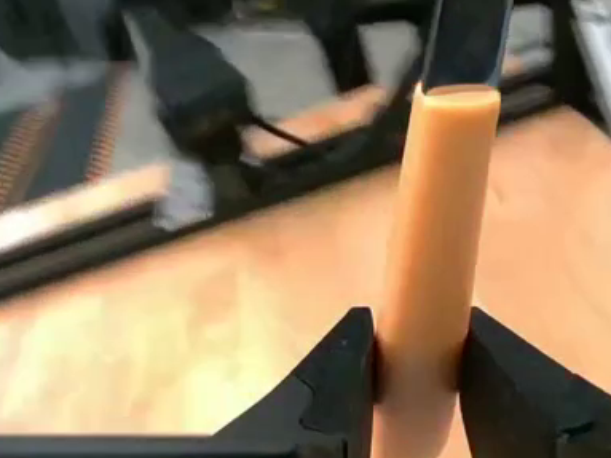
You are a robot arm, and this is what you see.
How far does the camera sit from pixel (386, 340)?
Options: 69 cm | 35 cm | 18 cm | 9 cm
9 cm
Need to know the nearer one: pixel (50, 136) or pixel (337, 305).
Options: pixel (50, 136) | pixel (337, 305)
pixel (337, 305)
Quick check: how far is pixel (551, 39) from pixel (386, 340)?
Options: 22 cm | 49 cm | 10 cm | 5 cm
49 cm
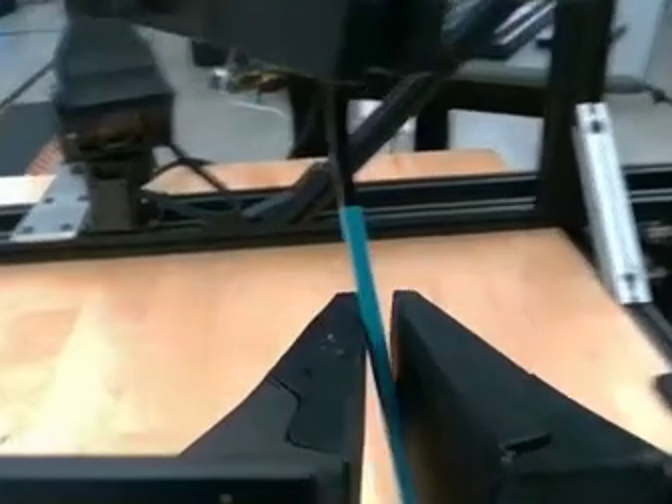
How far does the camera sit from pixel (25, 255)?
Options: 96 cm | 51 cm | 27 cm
51 cm
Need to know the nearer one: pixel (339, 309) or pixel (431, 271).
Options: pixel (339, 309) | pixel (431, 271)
pixel (339, 309)
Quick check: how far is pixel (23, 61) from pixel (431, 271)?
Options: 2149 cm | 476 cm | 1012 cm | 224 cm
476 cm
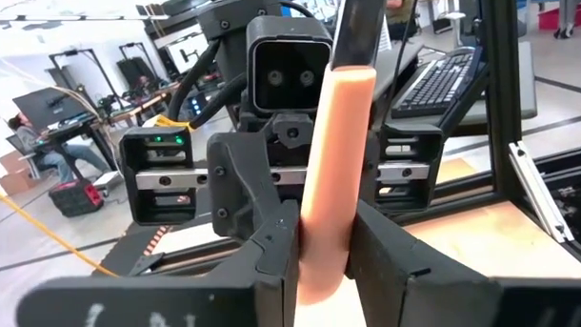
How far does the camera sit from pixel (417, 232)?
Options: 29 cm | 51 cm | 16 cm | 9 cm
51 cm
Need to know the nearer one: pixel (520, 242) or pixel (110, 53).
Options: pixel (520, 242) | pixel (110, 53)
pixel (520, 242)
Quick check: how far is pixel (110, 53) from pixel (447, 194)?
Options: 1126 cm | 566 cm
566 cm
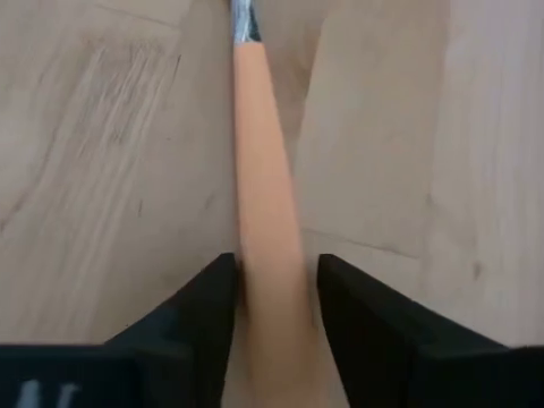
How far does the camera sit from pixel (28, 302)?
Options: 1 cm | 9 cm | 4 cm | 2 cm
9 cm
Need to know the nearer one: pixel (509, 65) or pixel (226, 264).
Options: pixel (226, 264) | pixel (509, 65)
pixel (226, 264)
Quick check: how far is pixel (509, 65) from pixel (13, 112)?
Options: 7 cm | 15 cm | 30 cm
15 cm
